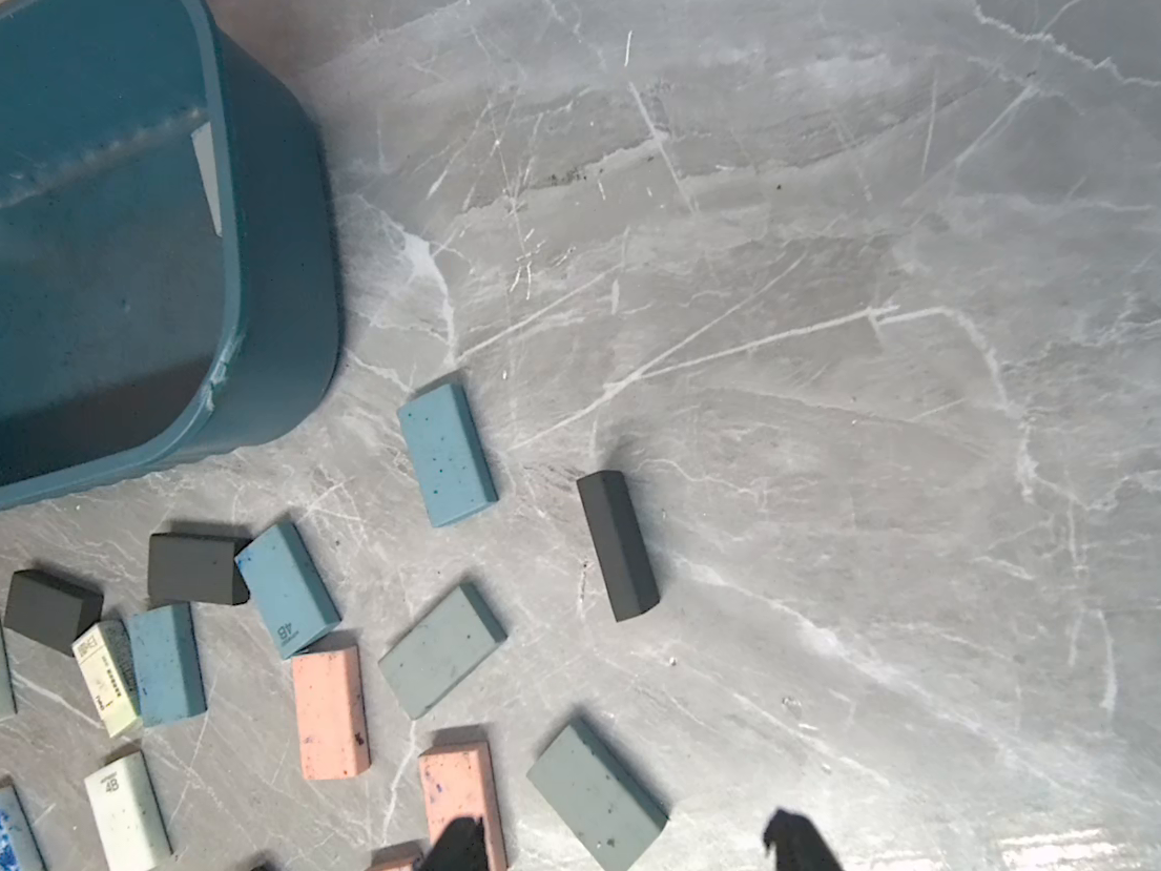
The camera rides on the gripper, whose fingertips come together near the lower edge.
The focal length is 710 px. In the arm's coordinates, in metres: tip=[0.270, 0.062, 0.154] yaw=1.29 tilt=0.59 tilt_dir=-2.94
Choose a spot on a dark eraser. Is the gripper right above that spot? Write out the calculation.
Dark eraser: pixel (606, 497)
Where the gripper would land: (765, 645)
Error right in the image ~ -0.047 m
Error up in the image ~ 0.045 m
Image right, in the arm's axes = (cos(yaw), sin(yaw)) = (cos(1.29), sin(1.29)) = (0.277, 0.961)
Image up, in the arm's axes = (-sin(yaw), cos(yaw)) = (-0.961, 0.277)
Move = error right * image right + error up * image up = -0.047 * (0.277, 0.961) + 0.045 * (-0.961, 0.277) = (-0.056, -0.033) m
Target = tip + move = (0.270, 0.062) + (-0.056, -0.033) = (0.214, 0.029) m
Distance to move = sqrt((-0.056)**2 + (-0.033)**2) = 0.065 m
Lined up (within 0.02 m)? 0.065 >= 0.02, so no
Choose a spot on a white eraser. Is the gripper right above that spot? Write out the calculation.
White eraser: pixel (117, 786)
Where the gripper would land: (765, 645)
Error right in the image ~ -0.268 m
Error up in the image ~ -0.071 m
Image right, in the arm's axes = (cos(yaw), sin(yaw)) = (cos(1.29), sin(1.29)) = (0.277, 0.961)
Image up, in the arm's axes = (-sin(yaw), cos(yaw)) = (-0.961, 0.277)
Move = error right * image right + error up * image up = -0.268 * (0.277, 0.961) + (-0.071) * (-0.961, 0.277) = (-0.006, -0.277) m
Target = tip + move = (0.270, 0.062) + (-0.006, -0.277) = (0.264, -0.215) m
Distance to move = sqrt((-0.006)**2 + (-0.277)**2) = 0.277 m
Lined up (within 0.02 m)? 0.277 >= 0.02, so no
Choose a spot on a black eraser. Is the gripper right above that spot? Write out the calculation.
Black eraser: pixel (193, 571)
Where the gripper would land: (765, 645)
Error right in the image ~ -0.229 m
Error up in the image ~ 0.015 m
Image right, in the arm's axes = (cos(yaw), sin(yaw)) = (cos(1.29), sin(1.29)) = (0.277, 0.961)
Image up, in the arm's axes = (-sin(yaw), cos(yaw)) = (-0.961, 0.277)
Move = error right * image right + error up * image up = -0.229 * (0.277, 0.961) + 0.015 * (-0.961, 0.277) = (-0.078, -0.216) m
Target = tip + move = (0.270, 0.062) + (-0.078, -0.216) = (0.192, -0.154) m
Distance to move = sqrt((-0.078)**2 + (-0.216)**2) = 0.230 m
Lined up (within 0.02 m)? 0.230 >= 0.02, so no
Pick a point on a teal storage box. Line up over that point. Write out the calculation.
Teal storage box: pixel (46, 308)
Where the gripper would land: (765, 645)
Error right in the image ~ -0.326 m
Error up in the image ~ 0.123 m
Image right, in the arm's axes = (cos(yaw), sin(yaw)) = (cos(1.29), sin(1.29)) = (0.277, 0.961)
Image up, in the arm's axes = (-sin(yaw), cos(yaw)) = (-0.961, 0.277)
Move = error right * image right + error up * image up = -0.326 * (0.277, 0.961) + 0.123 * (-0.961, 0.277) = (-0.209, -0.279) m
Target = tip + move = (0.270, 0.062) + (-0.209, -0.279) = (0.061, -0.217) m
Distance to move = sqrt((-0.209)**2 + (-0.279)**2) = 0.349 m
Lined up to begin with (within 0.02 m)? 0.349 >= 0.02, so no
